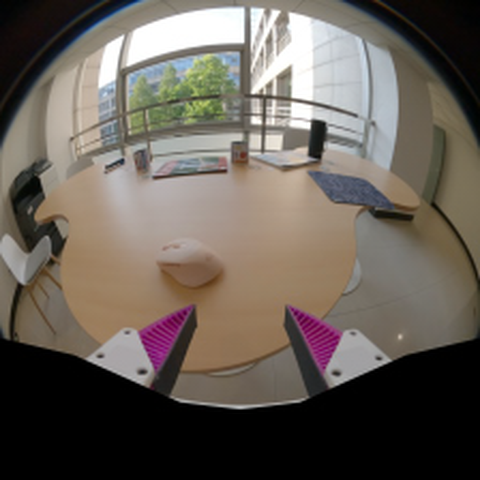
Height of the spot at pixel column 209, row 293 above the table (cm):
0.0
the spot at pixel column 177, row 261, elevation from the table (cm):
3.6
